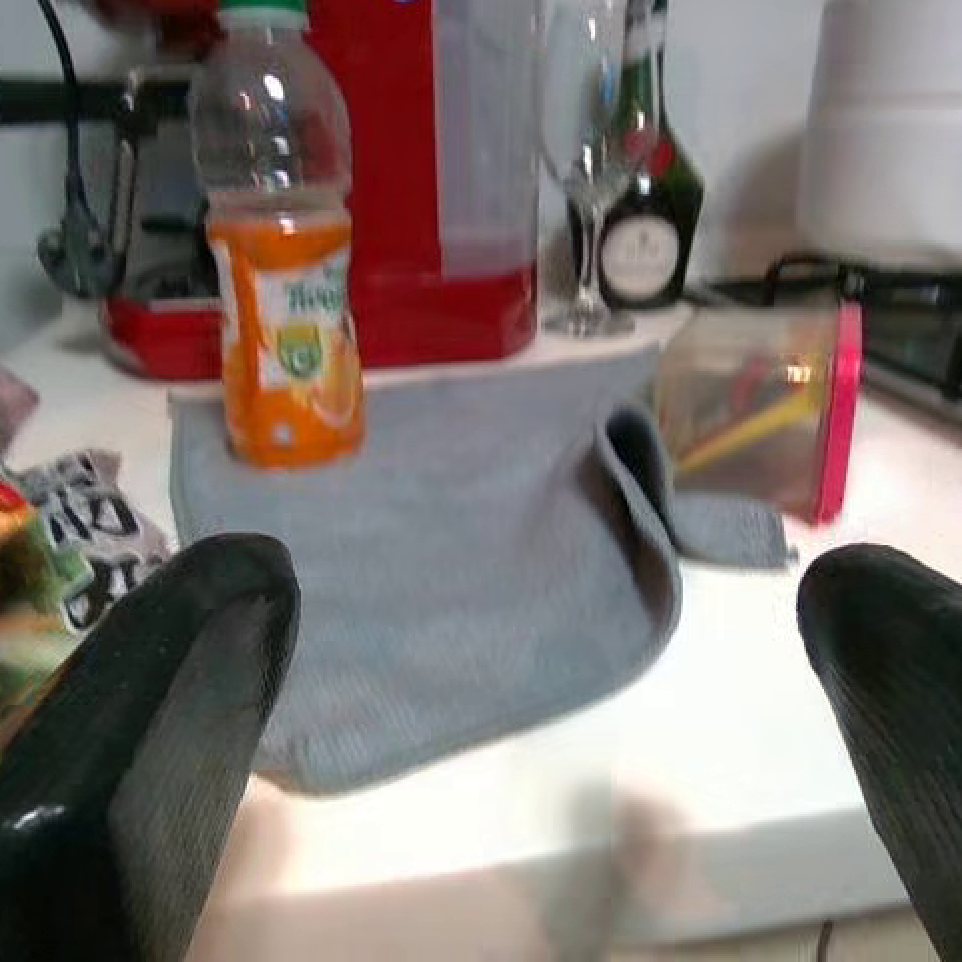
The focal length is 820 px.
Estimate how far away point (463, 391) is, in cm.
42.3
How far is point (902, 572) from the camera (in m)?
0.085
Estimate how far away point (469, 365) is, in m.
0.480
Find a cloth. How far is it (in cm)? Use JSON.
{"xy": [486, 560], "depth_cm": 26.0}
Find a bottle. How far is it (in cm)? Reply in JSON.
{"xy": [267, 109], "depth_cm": 28.0}
